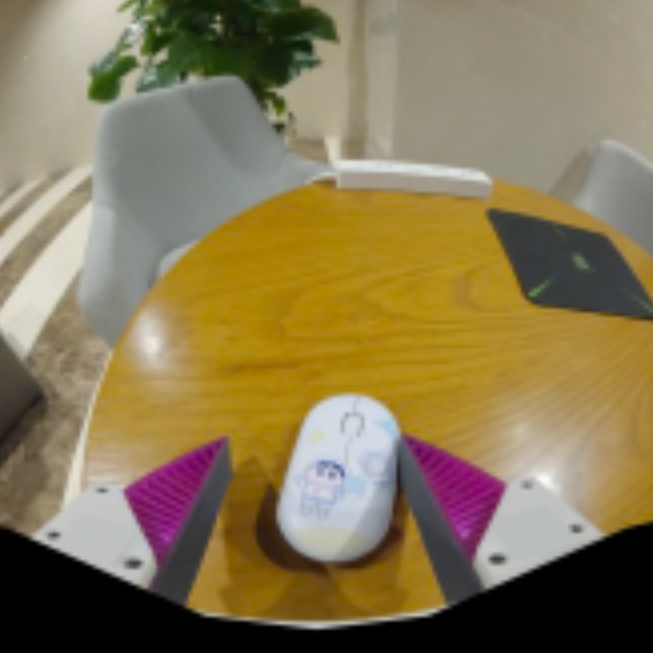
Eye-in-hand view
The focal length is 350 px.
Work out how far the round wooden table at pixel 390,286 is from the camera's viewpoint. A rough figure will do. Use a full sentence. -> Seen from the camera, the round wooden table at pixel 390,286 lies at a depth of 316 mm.
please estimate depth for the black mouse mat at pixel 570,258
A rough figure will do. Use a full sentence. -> Along the camera's viewing axis, the black mouse mat at pixel 570,258 is 365 mm out.
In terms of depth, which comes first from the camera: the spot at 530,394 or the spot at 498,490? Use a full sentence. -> In this photo, of the spot at 530,394 and the spot at 498,490, the one closer to the camera is the spot at 498,490.
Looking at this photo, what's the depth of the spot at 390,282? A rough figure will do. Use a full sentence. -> The camera is separated from the spot at 390,282 by 321 mm.
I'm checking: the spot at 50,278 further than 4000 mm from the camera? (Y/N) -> N
